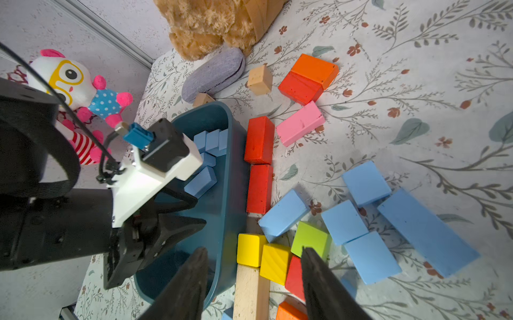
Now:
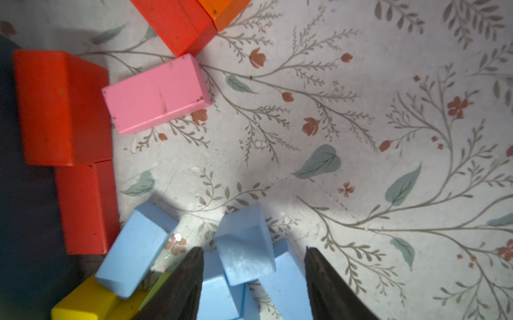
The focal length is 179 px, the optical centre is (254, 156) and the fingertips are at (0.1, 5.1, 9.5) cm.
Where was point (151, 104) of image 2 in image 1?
[296, 126]
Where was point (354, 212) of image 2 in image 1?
[462, 158]
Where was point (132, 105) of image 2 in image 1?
[288, 129]
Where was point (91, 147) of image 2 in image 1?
[267, 154]
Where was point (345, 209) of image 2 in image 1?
[451, 157]
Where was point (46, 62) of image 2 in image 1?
[258, 121]
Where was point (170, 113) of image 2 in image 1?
[307, 127]
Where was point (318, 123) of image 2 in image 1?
[398, 109]
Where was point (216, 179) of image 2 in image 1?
[335, 159]
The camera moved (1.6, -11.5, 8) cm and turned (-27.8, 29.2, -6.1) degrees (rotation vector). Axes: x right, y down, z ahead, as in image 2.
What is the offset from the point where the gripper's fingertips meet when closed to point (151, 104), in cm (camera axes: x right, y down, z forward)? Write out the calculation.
Match in image 1: (296, 126)
Lens distortion: small
Without the rotation = (296, 126) rotated by (27.8, -29.2, 6.1) degrees = (209, 18)
Shift in y = 18 - 104 = -86 px
Pixels from centre = 18 - 156 = -138 px
Depth = (focal length * move down - pixels from centre * move ahead) / shift = (179 * (-11.5) - (-138) * 8) / (-86) = (-2058.5 - (-1104)) / (-86) = -954.5 / (-86) = 11.1 cm
Right of the camera: about -6.4 cm
Down from the camera: about -3.1 cm
Offset = (right, down, depth) - fingertips = (-6.4, -3.1, 11.1) - (0.1, 5.1, 9.5) = (-6.5, -8.2, 1.6) cm
Is that point where the fingertips would close? no
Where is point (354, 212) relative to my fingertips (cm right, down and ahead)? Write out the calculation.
Match in image 1: (462, 158)
Lens distortion: small
Without the rotation = (462, 158) rotated by (27.8, -29.2, 6.1) degrees = (330, 91)
Shift in y = 91 - 212 = -121 px
Pixels from centre = 91 - 156 = -65 px
Depth = (focal length * move down - pixels from centre * move ahead) / shift = (179 * (-11.5) - (-65) * 8) / (-121) = (-2058.5 - (-520)) / (-121) = -1538.5 / (-121) = 12.7 cm
Right of the camera: about 7.1 cm
Down from the camera: about 3.7 cm
Offset = (right, down, depth) - fingertips = (7.1, 3.7, 12.7) - (0.1, 5.1, 9.5) = (7.0, -1.4, 3.2) cm
Is that point where the fingertips would close? no
